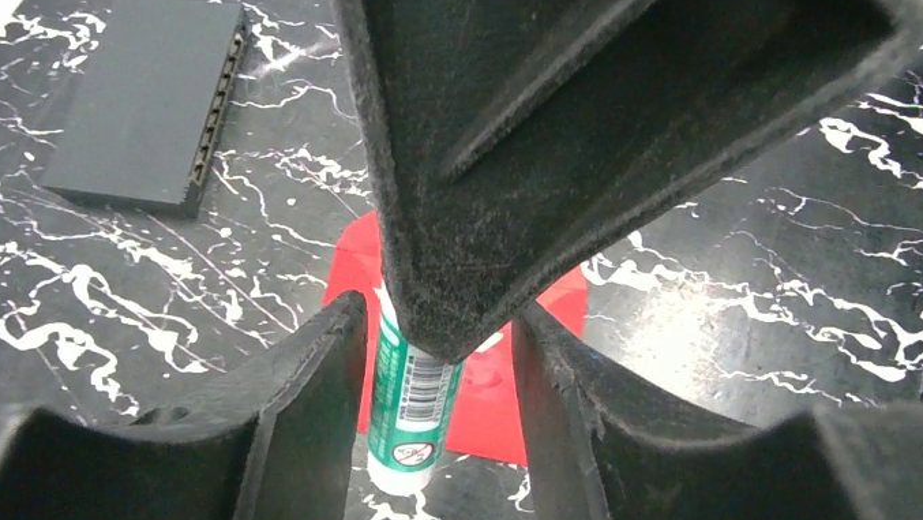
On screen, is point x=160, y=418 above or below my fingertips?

below

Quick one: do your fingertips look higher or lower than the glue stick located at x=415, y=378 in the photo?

higher

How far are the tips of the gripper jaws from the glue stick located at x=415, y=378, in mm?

35 millimetres

